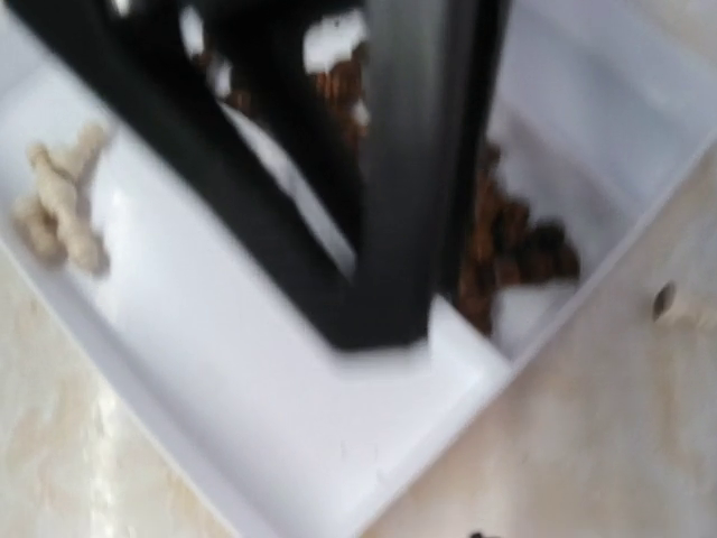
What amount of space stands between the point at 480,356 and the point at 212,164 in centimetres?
14.5

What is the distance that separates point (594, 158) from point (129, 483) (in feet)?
0.79

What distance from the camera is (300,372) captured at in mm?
218

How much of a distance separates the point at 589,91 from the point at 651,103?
1.23 inches

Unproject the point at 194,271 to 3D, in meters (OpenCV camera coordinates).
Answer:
(-0.065, 0.001, 0.230)

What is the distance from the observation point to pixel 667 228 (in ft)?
0.78

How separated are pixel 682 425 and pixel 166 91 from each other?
0.23 m

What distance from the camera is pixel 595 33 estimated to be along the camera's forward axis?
9.86 inches

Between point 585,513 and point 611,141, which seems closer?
point 585,513

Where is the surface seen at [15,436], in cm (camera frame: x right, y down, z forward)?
(-14.1, 7.0, 21.3)

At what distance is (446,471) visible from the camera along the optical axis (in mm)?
209

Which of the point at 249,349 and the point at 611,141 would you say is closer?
the point at 249,349

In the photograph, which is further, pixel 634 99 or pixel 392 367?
pixel 634 99

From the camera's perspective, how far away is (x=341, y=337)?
0.279 feet

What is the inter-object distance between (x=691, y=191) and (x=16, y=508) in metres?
0.33

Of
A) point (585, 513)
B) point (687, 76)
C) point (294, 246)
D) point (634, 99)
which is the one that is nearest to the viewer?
point (294, 246)

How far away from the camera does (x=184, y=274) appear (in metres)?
0.23

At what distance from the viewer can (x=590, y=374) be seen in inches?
8.61

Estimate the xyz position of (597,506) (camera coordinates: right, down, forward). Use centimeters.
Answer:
(9.6, 9.3, 20.4)

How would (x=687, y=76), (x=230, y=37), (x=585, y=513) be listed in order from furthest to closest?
(x=687, y=76)
(x=585, y=513)
(x=230, y=37)

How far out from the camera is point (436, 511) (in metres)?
0.20

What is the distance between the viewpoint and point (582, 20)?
251 mm

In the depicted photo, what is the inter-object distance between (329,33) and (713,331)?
0.22m
